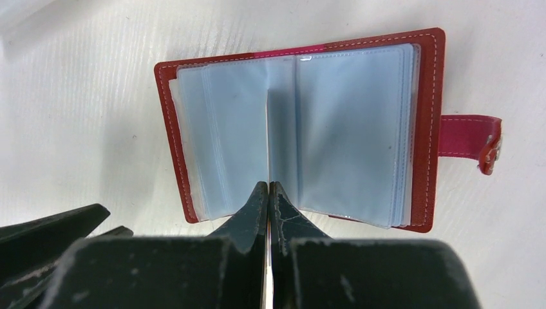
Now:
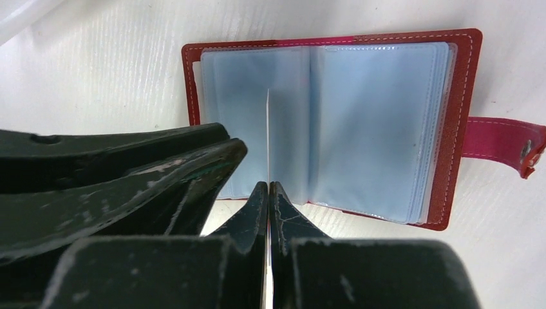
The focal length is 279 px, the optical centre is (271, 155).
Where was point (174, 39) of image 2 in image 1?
[152, 50]
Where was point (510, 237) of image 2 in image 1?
[478, 237]
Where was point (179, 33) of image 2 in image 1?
[158, 44]
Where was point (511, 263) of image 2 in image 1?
[479, 262]
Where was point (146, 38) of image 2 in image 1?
[124, 49]
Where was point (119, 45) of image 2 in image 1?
[96, 55]
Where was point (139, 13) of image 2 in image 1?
[116, 24]
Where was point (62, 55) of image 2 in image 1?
[34, 65]
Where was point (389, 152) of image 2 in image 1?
[364, 159]
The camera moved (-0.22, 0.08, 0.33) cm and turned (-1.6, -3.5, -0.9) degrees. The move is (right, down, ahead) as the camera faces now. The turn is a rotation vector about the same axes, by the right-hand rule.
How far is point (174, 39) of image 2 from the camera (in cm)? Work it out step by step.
Same point in image 1: (152, 50)
Lens distortion: small
With the camera's turn undone = (152, 50) rotated by (1.6, 3.5, 0.9) degrees = (172, 42)
Parallax in y = 42 - 39 = 3 px, too small to triangulate
Estimated depth ~ 17.5 cm
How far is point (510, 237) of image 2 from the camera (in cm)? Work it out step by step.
Same point in image 1: (478, 237)
Lens distortion: small
With the camera's turn undone = (478, 237) rotated by (1.6, 3.5, 0.9) degrees = (502, 236)
Parallax in x = 502 - 510 = -8 px, too small to triangulate
Estimated depth ~ 17.1 cm
